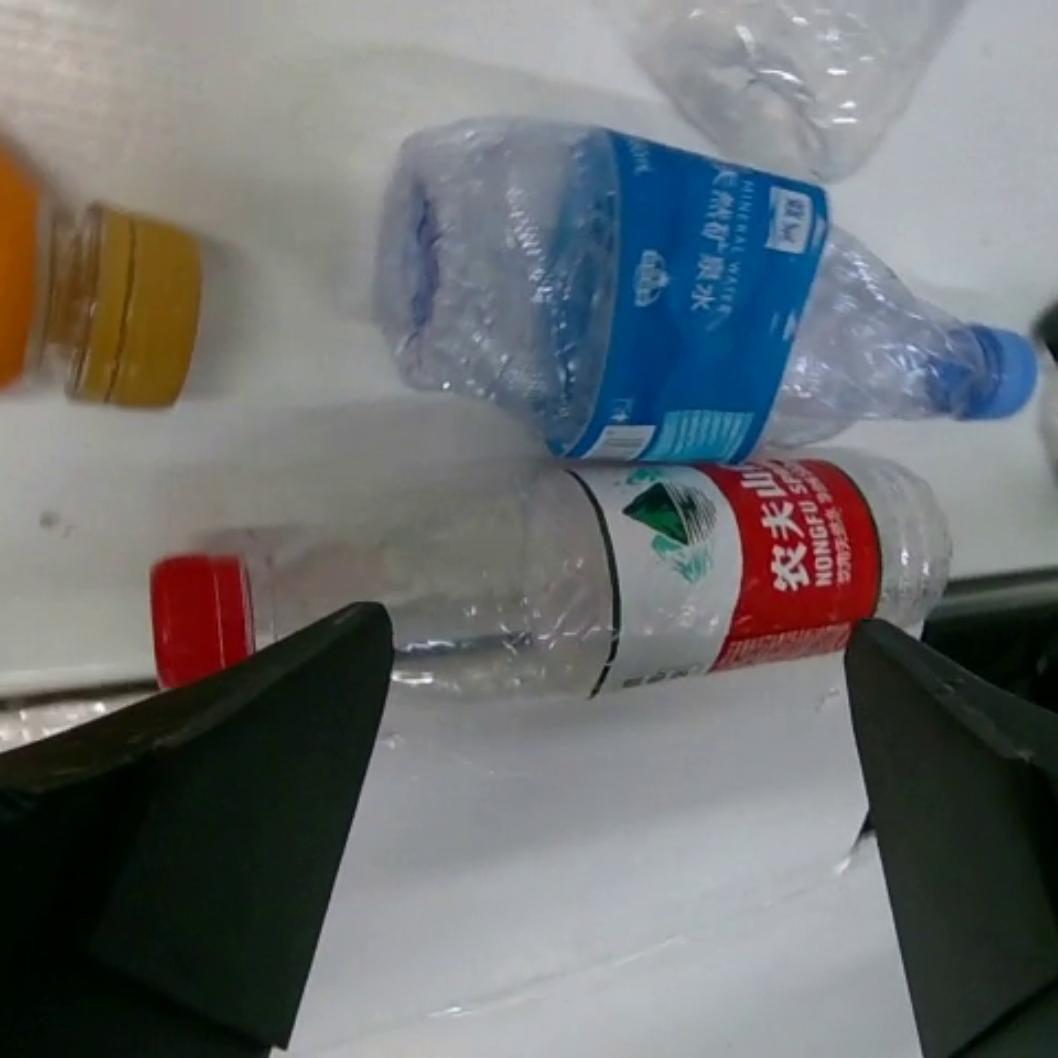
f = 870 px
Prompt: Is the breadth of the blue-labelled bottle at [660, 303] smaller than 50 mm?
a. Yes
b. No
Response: b

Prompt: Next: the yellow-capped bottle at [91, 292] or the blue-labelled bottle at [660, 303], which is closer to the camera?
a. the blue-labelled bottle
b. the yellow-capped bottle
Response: b

